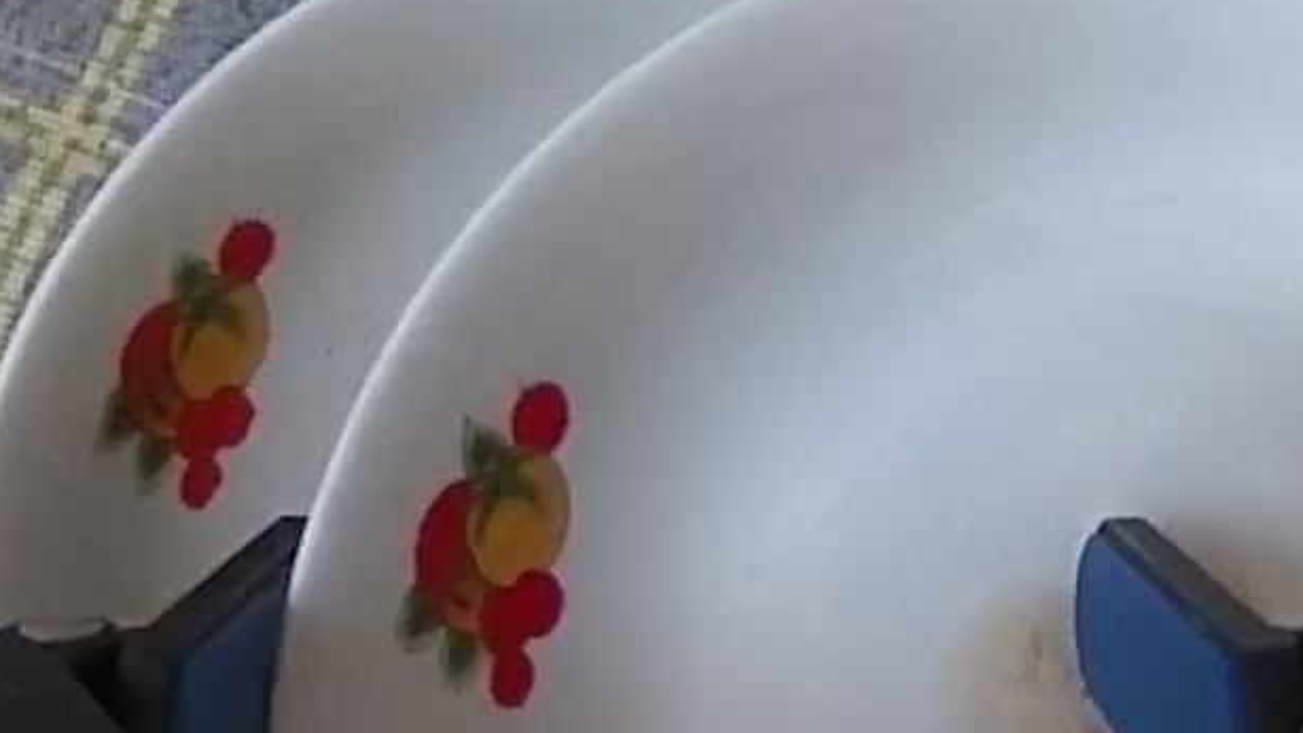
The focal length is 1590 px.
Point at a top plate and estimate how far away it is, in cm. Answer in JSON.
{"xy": [990, 236], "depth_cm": 16.0}
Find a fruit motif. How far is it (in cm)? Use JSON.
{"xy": [484, 562], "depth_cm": 13.7}
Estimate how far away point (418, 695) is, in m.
0.131
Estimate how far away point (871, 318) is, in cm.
15.6
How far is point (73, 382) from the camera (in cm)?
14.6
